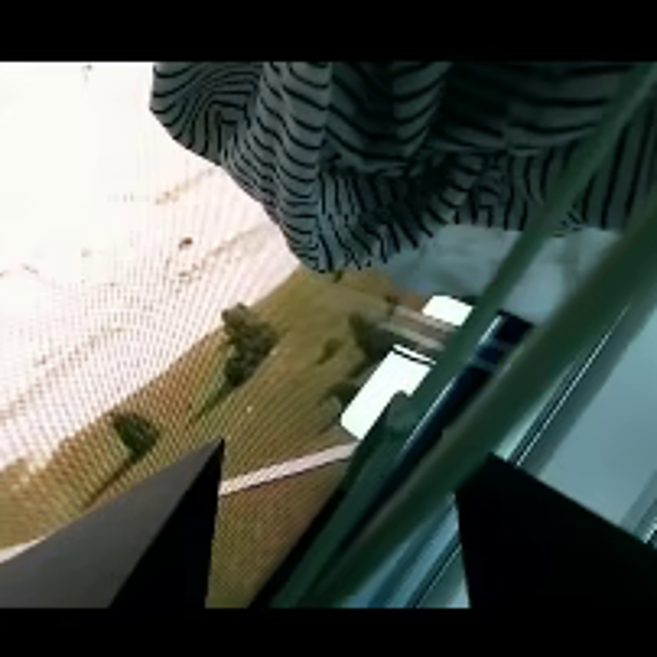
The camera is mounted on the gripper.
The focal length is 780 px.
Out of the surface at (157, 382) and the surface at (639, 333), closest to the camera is the surface at (157, 382).
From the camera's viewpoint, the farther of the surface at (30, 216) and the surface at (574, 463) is the surface at (574, 463).
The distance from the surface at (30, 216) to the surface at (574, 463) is 9.8 inches.
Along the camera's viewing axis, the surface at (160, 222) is 11.2 inches out.
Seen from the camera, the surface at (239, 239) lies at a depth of 11.6 inches.
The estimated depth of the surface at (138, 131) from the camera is 11.0 inches.
